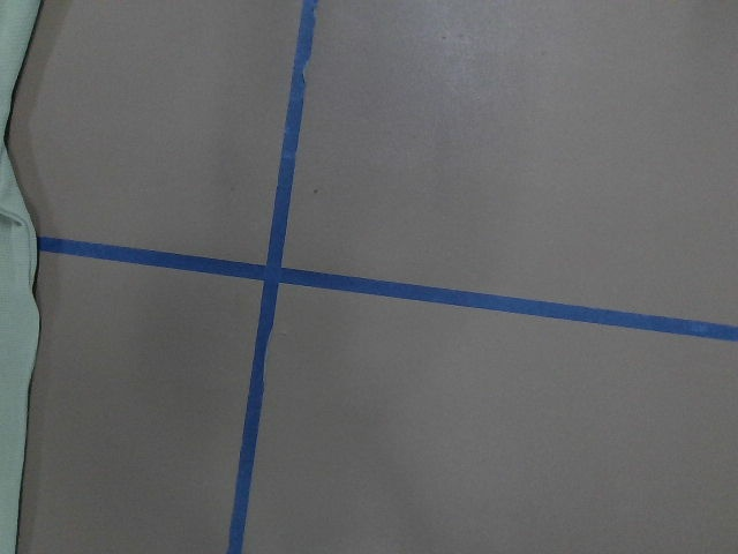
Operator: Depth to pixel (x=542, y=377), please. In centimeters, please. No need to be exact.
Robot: approximately 35 cm
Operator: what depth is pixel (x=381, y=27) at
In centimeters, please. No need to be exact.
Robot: approximately 35 cm
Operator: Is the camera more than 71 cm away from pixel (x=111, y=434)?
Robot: nope
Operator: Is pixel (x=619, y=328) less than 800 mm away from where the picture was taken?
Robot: yep
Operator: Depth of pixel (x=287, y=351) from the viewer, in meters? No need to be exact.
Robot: approximately 0.35 m
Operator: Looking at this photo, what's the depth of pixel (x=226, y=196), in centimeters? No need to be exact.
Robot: approximately 35 cm
